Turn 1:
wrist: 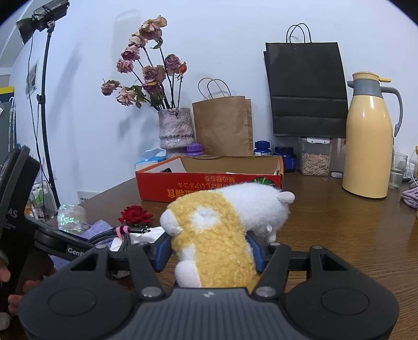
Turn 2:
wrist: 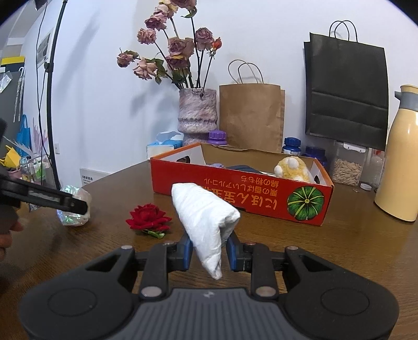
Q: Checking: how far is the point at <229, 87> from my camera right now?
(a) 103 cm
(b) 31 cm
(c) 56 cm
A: c
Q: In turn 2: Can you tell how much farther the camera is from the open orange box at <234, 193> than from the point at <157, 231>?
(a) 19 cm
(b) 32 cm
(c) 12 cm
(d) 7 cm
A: d
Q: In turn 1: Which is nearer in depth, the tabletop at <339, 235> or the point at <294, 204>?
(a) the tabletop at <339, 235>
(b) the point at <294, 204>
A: a
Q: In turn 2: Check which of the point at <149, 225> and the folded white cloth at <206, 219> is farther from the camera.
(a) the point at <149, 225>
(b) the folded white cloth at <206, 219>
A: a
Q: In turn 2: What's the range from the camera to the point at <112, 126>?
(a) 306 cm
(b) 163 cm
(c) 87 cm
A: c
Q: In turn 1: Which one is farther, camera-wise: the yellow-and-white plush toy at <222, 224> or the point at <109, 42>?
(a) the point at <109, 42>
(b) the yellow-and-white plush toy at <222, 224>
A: a
